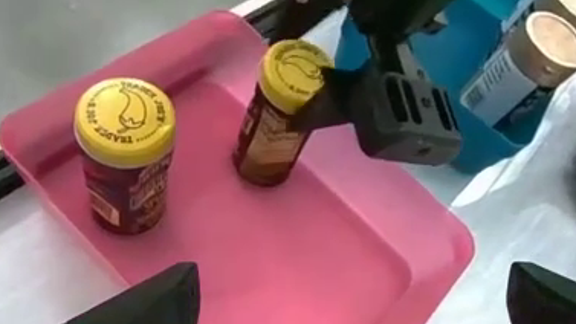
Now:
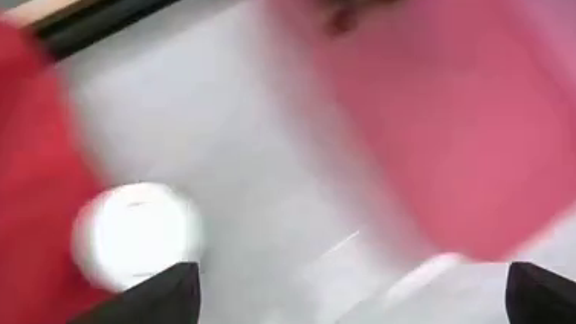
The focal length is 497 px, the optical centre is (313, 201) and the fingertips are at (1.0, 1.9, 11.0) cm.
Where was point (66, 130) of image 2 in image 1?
out of view
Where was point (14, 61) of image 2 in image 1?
out of view
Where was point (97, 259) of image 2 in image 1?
out of view
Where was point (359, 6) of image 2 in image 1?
[144, 213]
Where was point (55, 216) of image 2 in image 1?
out of view
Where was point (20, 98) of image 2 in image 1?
out of view
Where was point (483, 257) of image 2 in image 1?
out of view
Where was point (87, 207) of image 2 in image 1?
out of view
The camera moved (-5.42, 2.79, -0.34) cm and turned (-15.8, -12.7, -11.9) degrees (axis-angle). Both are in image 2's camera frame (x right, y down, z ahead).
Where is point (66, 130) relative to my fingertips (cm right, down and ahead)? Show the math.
Match in image 1: out of view, so can't triangulate
Depth: about 28.3 cm
Right of the camera = (x - centre x) * depth / focal length = (66 - 313) * 28.3 / 497 = -14.1 cm
Down from the camera = (y - centre y) * depth / focal length = (130 - 201) * 28.3 / 497 = -4.0 cm
From the fingertips = (right, down, depth) - fingertips = (-14.1, -4.0, 28.3) - (1.0, 1.9, 11.0) = (-15.1, -5.9, 17.3) cm
Would closing now pinch that exact spot? no
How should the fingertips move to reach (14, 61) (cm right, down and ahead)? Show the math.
Match in image 1: out of view, so can't triangulate
Depth: about 27.7 cm
Right of the camera: about -16.9 cm
Down from the camera: about -7.9 cm
From the fingertips = (right, down, depth) - fingertips = (-16.9, -7.9, 27.7) - (1.0, 1.9, 11.0) = (-17.9, -9.8, 16.7) cm
Would closing now pinch that exact spot? no
